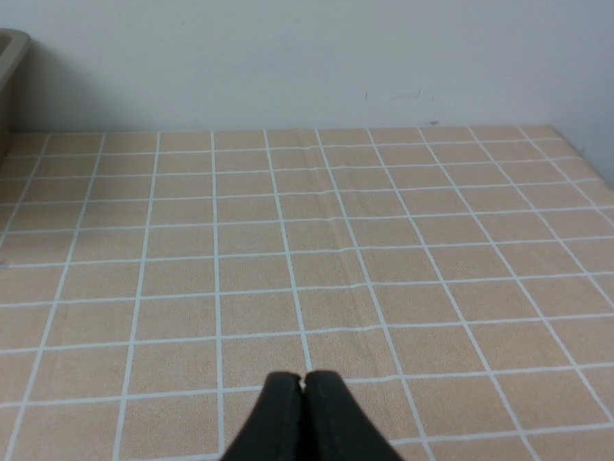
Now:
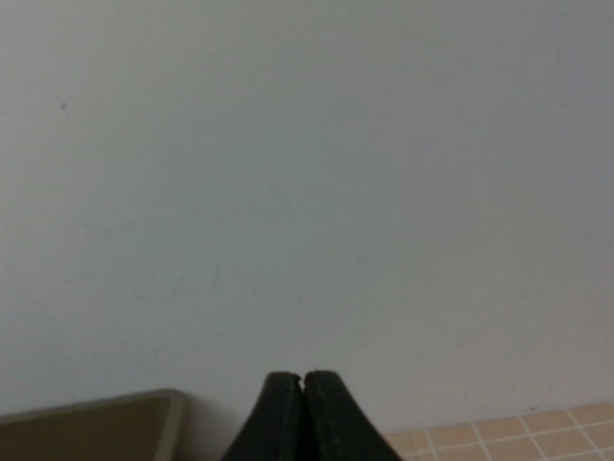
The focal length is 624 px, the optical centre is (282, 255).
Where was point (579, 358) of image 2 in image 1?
[498, 65]
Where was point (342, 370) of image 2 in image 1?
[232, 37]
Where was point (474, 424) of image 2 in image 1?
[370, 130]
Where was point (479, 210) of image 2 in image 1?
out of view
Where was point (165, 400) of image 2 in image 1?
[4, 39]
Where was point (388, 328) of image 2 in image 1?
out of view
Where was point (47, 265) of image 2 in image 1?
out of view
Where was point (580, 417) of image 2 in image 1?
[481, 135]
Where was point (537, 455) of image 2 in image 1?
[431, 161]
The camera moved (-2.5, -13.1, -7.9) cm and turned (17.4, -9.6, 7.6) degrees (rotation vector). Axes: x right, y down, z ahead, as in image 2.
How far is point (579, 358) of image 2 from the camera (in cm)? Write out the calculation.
In image 1: (498, 65)
Lens distortion: small
Corrected for the turn = (498, 65) rotated by (-17.4, 9.6, -7.6) degrees = (593, 220)
Disparity in y = 220 − 358 = -138 px
Pixels from centre = 220 − 255 = -35 px
Depth = (focal length × move down − pixels from centre × move ahead) ÷ disparity = (624 × (-13.1) − (-35) × (-7.9)) ÷ (-138) = (-8174.4 − 276.5) ÷ (-138) = -8450.9 ÷ (-138) = 61.2 cm
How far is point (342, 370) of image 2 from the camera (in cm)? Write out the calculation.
In image 1: (232, 37)
Lens distortion: small
Corrected for the turn = (232, 37) rotated by (-17.4, 9.6, -7.6) degrees = (323, 236)
Disparity in y = 236 − 370 = -134 px
Pixels from centre = 236 − 255 = -19 px
Depth = (focal length × move down − pixels from centre × move ahead) ÷ disparity = (624 × (-13.1) − (-19) × (-7.9)) ÷ (-134) = (-8174.4 − 150.1) ÷ (-134) = -8324.5 ÷ (-134) = 62.1 cm
